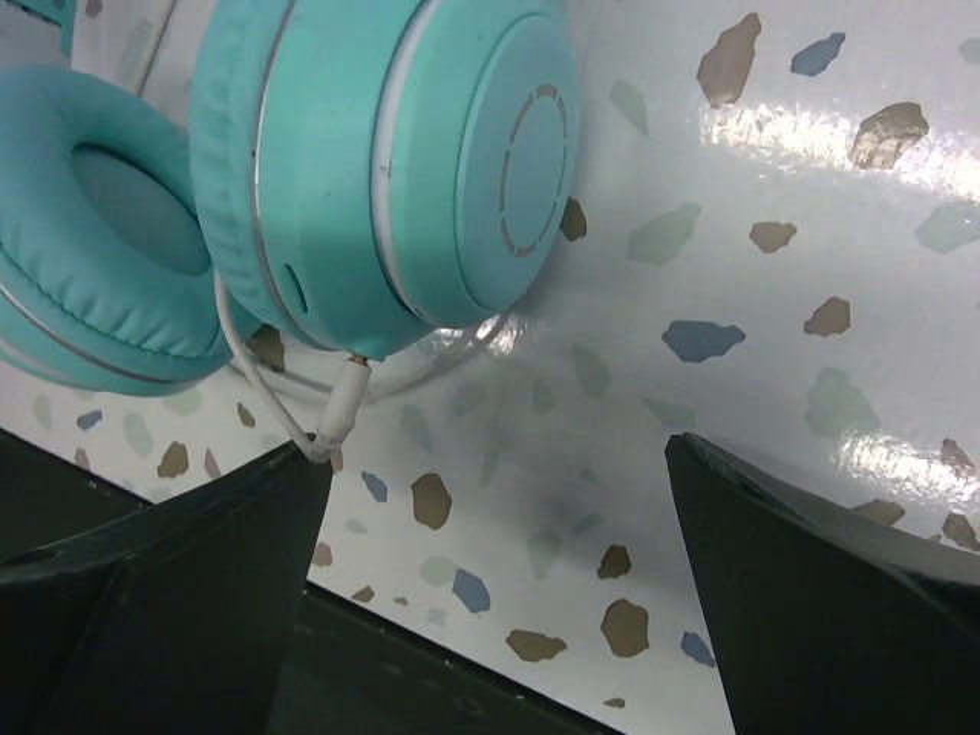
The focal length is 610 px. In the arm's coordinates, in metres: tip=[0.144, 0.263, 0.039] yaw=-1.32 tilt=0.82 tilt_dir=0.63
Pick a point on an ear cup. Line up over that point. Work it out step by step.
Ear cup: pixel (107, 276)
Where the gripper would land: (535, 425)
Offset right in the image ≈ -0.084 m
Offset up in the image ≈ 0.043 m
Image right, in the arm's axes = (cos(yaw), sin(yaw)) = (cos(-1.32), sin(-1.32)) = (0.248, -0.969)
Image up, in the arm's axes = (-sin(yaw), cos(yaw)) = (0.969, 0.248)
Move = offset right × image right + offset up × image up = -0.084 × (0.248, -0.969) + 0.043 × (0.969, 0.248) = (0.021, 0.092) m
Goal = tip + move = (0.144, 0.263) + (0.021, 0.092) = (0.165, 0.355) m
Distance to move = √(0.021² + 0.092²) = 0.094 m
Lined up to begin with (within 0.02 m)? 0.094 ≥ 0.02, so no
